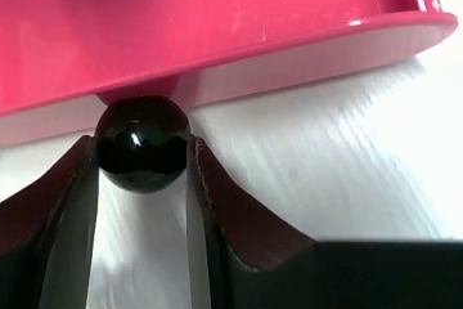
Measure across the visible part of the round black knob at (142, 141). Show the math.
Physical size ≈ 2.7 cm
Edge pixels: (142, 98), (142, 192)
Size in pixels = 192 - 98 = 94 px
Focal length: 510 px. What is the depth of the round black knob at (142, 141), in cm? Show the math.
Depth = focal length × physical size / size in pixels = 510 × 2.7 / 94 = 14.6 cm
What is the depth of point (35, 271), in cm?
7.2
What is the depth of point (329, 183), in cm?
16.0
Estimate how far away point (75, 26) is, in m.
0.195
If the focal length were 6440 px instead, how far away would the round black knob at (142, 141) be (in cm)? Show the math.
Depth = focal length × physical size / size in pixels = 6440 × 2.7 / 94 = 185.0 cm
